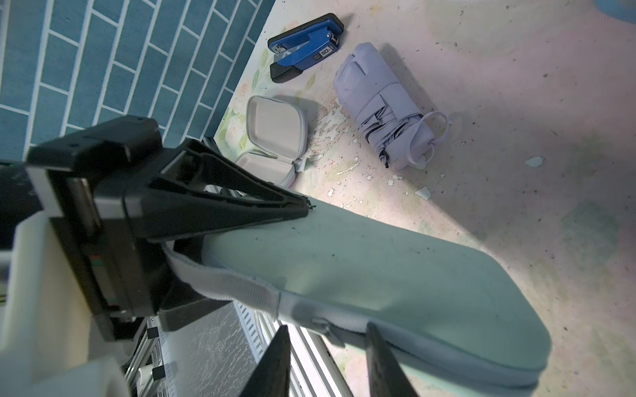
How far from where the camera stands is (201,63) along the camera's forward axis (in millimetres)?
531

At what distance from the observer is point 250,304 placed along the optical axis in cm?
9.3

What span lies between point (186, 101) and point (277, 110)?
12.93 inches

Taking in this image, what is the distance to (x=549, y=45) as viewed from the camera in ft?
0.670

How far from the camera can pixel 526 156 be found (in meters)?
0.204

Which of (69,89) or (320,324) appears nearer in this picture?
(320,324)

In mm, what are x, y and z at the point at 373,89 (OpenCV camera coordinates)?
(63, -130, 268)

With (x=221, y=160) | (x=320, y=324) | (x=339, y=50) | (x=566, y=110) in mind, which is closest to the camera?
(x=320, y=324)

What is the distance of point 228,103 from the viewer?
62.2cm

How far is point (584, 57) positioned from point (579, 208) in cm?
12.2

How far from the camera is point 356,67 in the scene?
0.284 m

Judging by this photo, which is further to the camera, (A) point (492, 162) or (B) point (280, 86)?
(B) point (280, 86)

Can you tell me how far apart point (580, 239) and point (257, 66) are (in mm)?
581

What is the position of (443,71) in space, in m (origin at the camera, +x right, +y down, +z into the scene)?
(0.142, -0.145, 0.258)

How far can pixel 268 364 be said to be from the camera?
71mm

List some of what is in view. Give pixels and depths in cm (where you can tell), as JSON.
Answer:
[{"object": "mint sleeve", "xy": [395, 275]}, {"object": "lilac umbrella", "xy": [378, 103], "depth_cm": 26.2}]

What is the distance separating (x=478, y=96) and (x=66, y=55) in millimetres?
670

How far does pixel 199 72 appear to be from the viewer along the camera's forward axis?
0.540m
